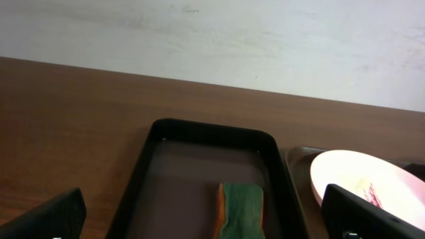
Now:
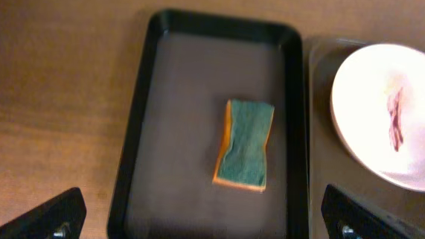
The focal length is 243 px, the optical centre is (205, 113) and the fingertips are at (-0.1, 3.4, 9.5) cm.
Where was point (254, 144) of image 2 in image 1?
[250, 217]
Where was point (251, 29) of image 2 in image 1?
[233, 136]
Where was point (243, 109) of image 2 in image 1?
[234, 188]
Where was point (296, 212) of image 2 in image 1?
out of view
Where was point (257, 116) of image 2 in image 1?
[248, 193]
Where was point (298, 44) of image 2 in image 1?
[274, 145]
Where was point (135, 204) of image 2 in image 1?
out of view
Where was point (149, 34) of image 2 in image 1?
[152, 134]
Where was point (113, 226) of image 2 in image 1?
out of view
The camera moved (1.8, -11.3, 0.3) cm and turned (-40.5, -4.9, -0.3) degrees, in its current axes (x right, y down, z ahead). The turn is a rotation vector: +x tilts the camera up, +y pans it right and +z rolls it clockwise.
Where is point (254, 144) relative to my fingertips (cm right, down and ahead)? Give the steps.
In image 1: (250, 217)
Lens distortion: small
With the camera's turn undone = (250, 217) rotated by (40.5, 4.9, 0.3) degrees = (271, 38)
Parallax in y = 38 - 144 = -106 px
Pixels from centre = 38 - 113 = -75 px
Depth = (focal length * move down - pixels from centre * move ahead) / parallax = (243 * (-11.3) - (-75) * 0.3) / (-106) = (-2745.9 - (-22.5)) / (-106) = -2723.4 / (-106) = 25.7 cm
Right of the camera = (x - centre x) * depth / focal length = (254 - 205) * 25.7 / 243 = 5.2 cm
Down from the camera = (y - centre y) * depth / focal length = (144 - 113) * 25.7 / 243 = 3.3 cm
Offset = (right, down, depth) - fingertips = (5.2, 3.3, 25.7) - (-0.1, 3.4, 9.5) = (5.3, -0.1, 16.2) cm
Between the fingers? no
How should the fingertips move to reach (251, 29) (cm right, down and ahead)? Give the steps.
In image 1: (233, 136)
Lens distortion: small
With the camera's turn undone = (233, 136) rotated by (40.5, 4.9, 0.3) degrees = (264, -59)
Parallax in y = -59 - 29 = -88 px
Pixels from centre = -59 - 113 = -172 px
Depth = (focal length * move down - pixels from centre * move ahead) / parallax = (243 * (-11.3) - (-172) * 0.3) / (-88) = (-2745.9 - (-51.6)) / (-88) = -2694.3 / (-88) = 30.6 cm
Right of the camera = (x - centre x) * depth / focal length = (251 - 205) * 30.6 / 243 = 5.8 cm
Down from the camera = (y - centre y) * depth / focal length = (29 - 113) * 30.6 / 243 = -10.6 cm
Offset = (right, down, depth) - fingertips = (5.8, -10.6, 30.6) - (-0.1, 3.4, 9.5) = (5.9, -14.0, 21.1) cm
Between the fingers? no
